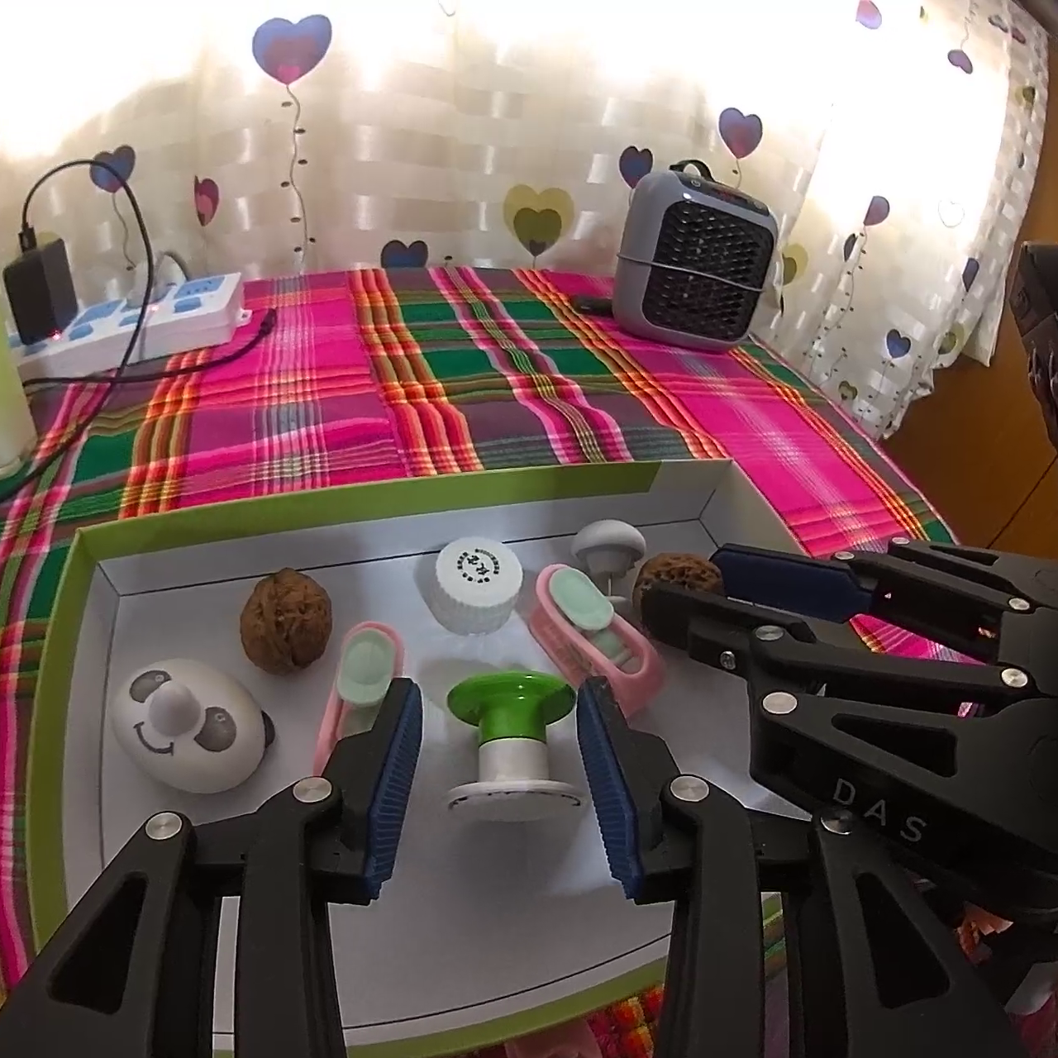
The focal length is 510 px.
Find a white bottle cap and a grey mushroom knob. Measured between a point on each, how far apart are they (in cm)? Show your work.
White bottle cap: at (478, 583), depth ≈ 14.9 cm
Grey mushroom knob: at (607, 545), depth ≈ 16.4 cm
Gap across the image ≈ 4.3 cm
Depth gap = 16.4 - 14.9 = 1.5 cm
Distance = √(gap across the image² + depth gap²) = √(4.3² + 1.5²) = 4.6 cm
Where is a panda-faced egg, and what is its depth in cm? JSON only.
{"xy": [189, 724], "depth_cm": 10.5}
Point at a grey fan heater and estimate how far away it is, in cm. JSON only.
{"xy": [697, 256], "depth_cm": 28.3}
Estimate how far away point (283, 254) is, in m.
0.355
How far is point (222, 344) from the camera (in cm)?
26.4
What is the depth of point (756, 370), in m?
0.351
